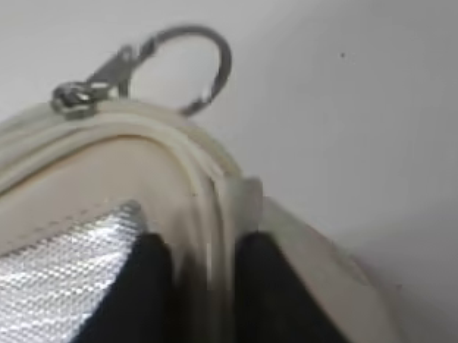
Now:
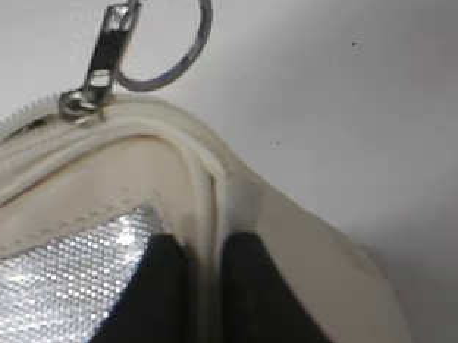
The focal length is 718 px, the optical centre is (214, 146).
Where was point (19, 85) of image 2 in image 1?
[9, 87]
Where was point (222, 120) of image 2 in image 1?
[210, 126]
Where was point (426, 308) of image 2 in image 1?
[405, 313]
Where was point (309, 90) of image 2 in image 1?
[295, 97]
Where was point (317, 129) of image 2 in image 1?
[303, 137]
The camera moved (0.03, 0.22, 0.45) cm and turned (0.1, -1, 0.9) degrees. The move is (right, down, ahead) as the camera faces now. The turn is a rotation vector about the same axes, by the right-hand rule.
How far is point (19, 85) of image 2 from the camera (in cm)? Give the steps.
Match in image 1: (9, 87)
Lens distortion: small
With the camera's turn undone = (9, 87) rotated by (-0.1, 1, -0.9) degrees = (22, 92)
Shift in y = 92 - 85 = 7 px, too small to triangulate
Depth ~ 31.2 cm
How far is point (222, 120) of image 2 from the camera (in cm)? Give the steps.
Match in image 1: (210, 126)
Lens distortion: small
With the camera's turn undone = (210, 126) rotated by (-0.1, 1, -0.9) degrees = (222, 127)
Shift in y = 127 - 120 = 7 px, too small to triangulate
Depth ~ 25.6 cm
